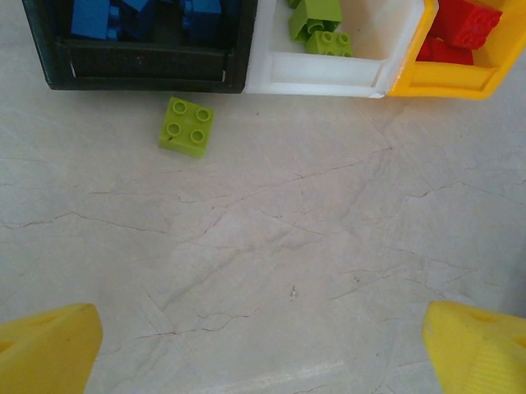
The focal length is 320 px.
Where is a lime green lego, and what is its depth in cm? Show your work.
Position in the image: (185, 133)
Opposite edges: (180, 152), (193, 104)
Apparent size = √((193 - 180)² + (152 - 104)²) = 50 px
Physical size ≈ 3.4 cm
Distance from the camera = focal length × physical size / apparent size = 320 × 3.4 / 50 = 21.8 cm
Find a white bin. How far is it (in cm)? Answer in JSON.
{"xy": [380, 26], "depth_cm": 24.8}
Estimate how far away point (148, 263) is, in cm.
21.6
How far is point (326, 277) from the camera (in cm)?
25.4
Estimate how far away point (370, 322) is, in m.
0.261
